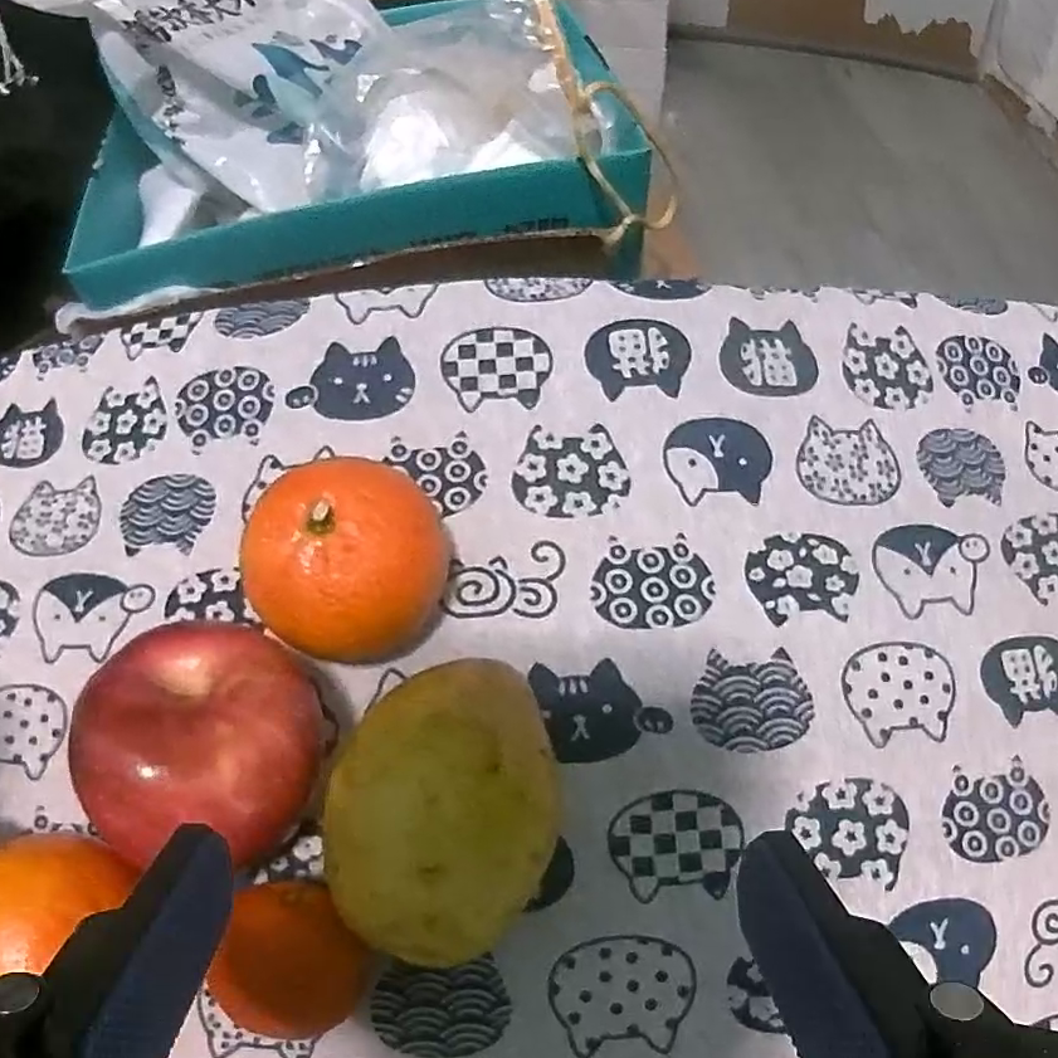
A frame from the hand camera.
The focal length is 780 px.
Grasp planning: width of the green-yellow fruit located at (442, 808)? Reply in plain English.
A gripper closing on the green-yellow fruit located at (442, 808) needs an opening of about 5.9 cm.
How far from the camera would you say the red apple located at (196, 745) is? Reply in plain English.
Measured from the camera, the red apple located at (196, 745) is 18.0 cm away.
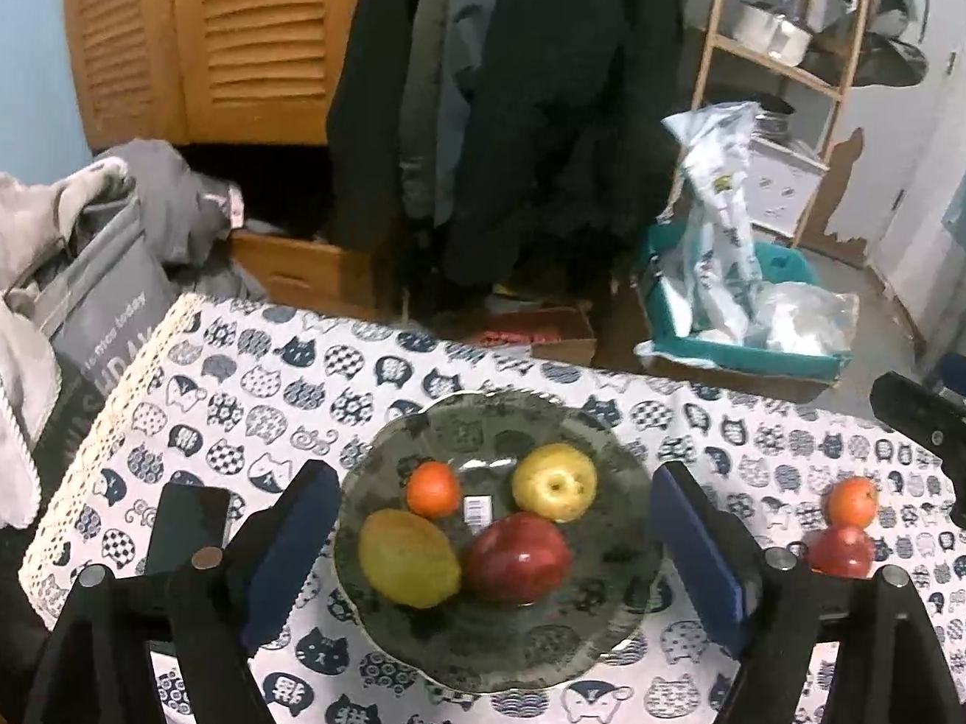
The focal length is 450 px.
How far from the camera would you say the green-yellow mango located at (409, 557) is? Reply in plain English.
Measured from the camera, the green-yellow mango located at (409, 557) is 26.8 cm away.
